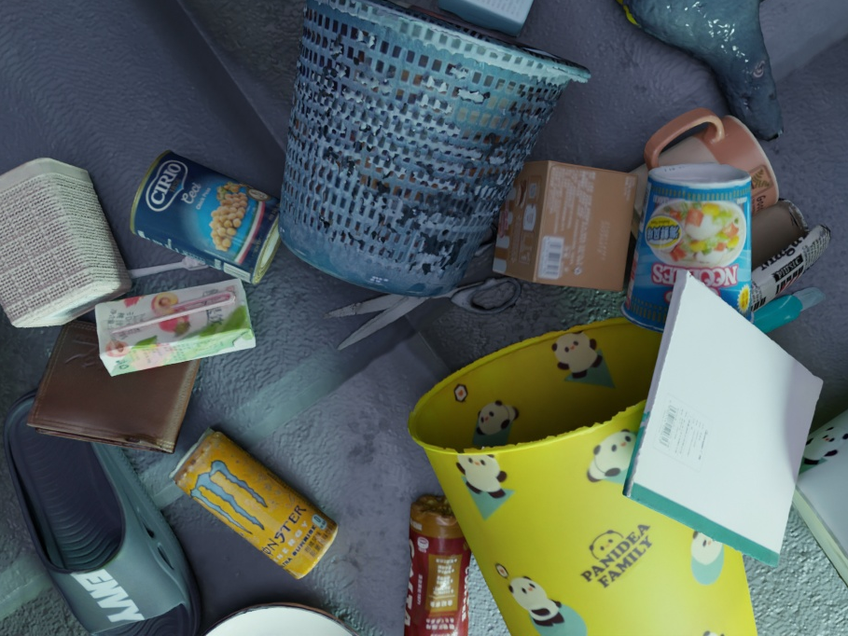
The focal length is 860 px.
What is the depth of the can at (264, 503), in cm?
74.4
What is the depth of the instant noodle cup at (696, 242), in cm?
62.8
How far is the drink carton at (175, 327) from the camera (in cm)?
71.5
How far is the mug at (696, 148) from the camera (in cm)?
69.0
